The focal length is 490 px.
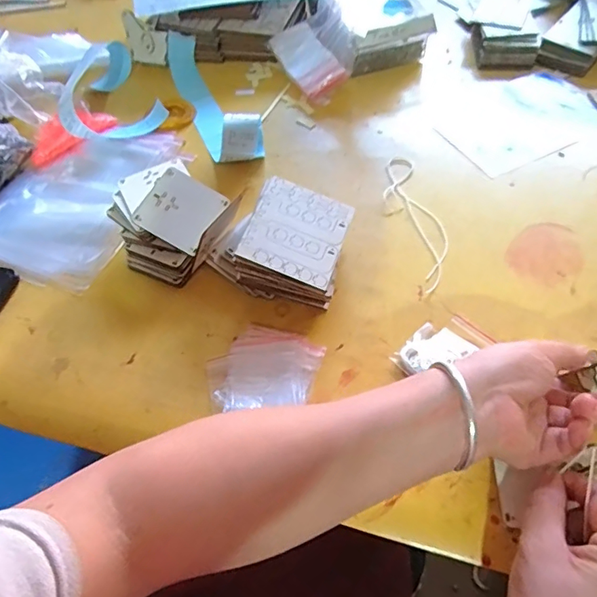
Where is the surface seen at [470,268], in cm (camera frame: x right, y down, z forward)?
(17.5, -3.0, 49.5)

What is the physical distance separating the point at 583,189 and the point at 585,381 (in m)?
0.27

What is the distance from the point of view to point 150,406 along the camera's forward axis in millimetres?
438

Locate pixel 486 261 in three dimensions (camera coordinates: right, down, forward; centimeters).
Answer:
(19.3, -3.8, 49.9)

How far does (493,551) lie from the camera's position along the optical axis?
35.4 cm

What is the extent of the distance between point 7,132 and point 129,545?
0.58 m

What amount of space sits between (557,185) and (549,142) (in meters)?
0.08

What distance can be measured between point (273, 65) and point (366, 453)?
630 millimetres

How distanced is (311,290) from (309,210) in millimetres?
80

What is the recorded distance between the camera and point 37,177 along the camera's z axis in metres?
0.64

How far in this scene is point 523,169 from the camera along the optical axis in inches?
22.55

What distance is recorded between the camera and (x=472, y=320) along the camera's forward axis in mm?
457

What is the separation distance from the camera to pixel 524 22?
708 millimetres

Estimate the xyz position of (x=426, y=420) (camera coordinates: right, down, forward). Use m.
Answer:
(0.080, 0.076, 0.302)

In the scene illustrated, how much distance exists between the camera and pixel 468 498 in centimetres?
37.1

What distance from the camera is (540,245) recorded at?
1.661 ft

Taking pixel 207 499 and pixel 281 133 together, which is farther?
pixel 281 133

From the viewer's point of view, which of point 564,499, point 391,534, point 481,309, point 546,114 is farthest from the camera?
point 546,114

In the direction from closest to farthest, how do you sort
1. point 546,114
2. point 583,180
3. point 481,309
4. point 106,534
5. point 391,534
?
point 106,534 < point 391,534 < point 481,309 < point 583,180 < point 546,114

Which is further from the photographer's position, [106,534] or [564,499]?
[564,499]

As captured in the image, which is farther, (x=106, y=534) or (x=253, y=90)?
(x=253, y=90)

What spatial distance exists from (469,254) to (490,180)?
0.384 ft

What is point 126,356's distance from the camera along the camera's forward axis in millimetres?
471
